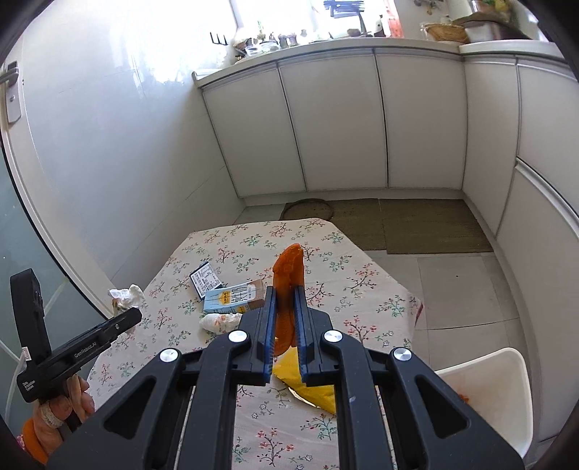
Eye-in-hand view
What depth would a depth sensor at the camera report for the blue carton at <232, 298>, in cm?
38.9

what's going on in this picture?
black grippers are working over a flower-patterned cloth scattered with small crumpled bits and packaging, with white cabinets and a cluttered counter behind.

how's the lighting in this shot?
it's bright and fairly even.

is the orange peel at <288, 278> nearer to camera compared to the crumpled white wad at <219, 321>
yes

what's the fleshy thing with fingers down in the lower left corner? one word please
hand

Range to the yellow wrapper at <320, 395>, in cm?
23.5

